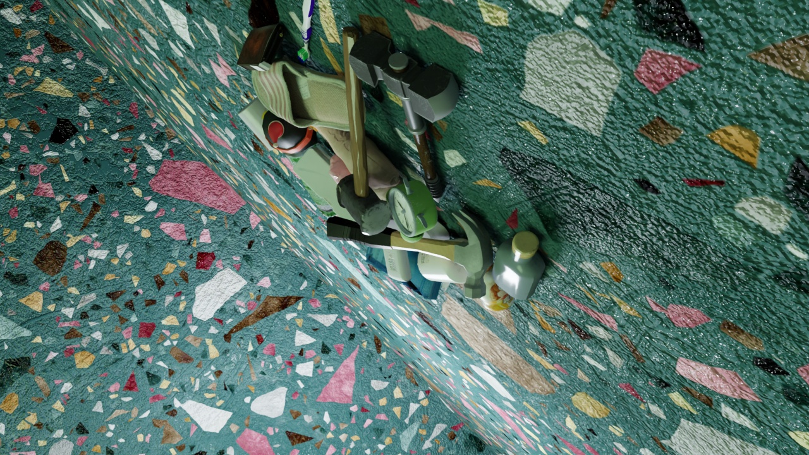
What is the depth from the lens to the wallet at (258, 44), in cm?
92.3
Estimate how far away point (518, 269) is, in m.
0.82
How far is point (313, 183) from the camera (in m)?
1.23
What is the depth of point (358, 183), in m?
0.80
